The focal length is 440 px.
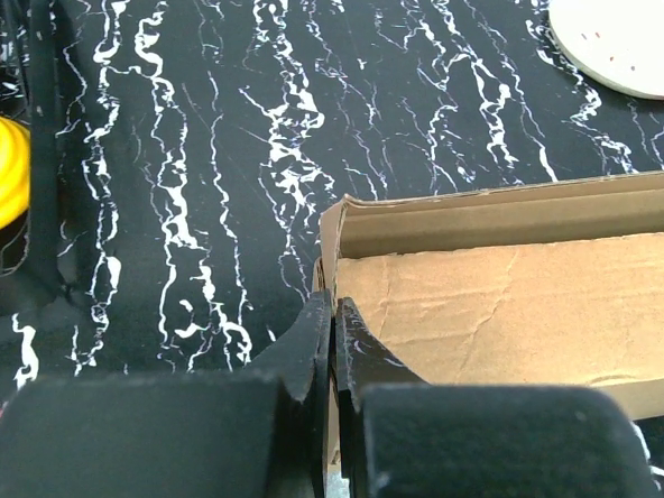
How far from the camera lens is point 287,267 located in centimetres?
35.3

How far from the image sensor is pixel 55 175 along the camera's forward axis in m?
0.347

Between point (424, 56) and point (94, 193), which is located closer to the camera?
point (94, 193)

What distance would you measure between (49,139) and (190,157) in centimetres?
10.6

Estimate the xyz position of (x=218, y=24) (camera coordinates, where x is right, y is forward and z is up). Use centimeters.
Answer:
(-12.3, 47.4, 24.3)

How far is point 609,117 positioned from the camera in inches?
18.53

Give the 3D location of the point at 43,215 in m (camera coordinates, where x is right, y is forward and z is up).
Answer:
(-0.194, 0.296, 0.022)

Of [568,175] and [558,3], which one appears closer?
[568,175]

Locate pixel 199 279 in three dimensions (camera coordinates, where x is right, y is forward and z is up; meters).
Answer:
(-0.103, 0.341, -0.024)

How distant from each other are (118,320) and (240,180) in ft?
0.494

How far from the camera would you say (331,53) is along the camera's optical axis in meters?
0.471

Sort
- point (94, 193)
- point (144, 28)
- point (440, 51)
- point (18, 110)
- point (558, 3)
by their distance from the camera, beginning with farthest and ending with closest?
point (558, 3)
point (440, 51)
point (144, 28)
point (18, 110)
point (94, 193)

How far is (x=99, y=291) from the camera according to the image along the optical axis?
330mm

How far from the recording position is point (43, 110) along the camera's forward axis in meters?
0.349

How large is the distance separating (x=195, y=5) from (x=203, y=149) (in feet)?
0.665

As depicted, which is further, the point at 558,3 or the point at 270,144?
the point at 558,3

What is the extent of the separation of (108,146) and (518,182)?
0.381 meters

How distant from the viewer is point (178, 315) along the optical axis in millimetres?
327

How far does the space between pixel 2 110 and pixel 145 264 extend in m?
0.209

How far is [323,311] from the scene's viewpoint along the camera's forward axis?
11.9cm

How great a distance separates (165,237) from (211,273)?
0.164ft

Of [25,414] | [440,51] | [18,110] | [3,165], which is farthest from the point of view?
[440,51]

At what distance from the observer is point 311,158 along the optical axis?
0.404 meters
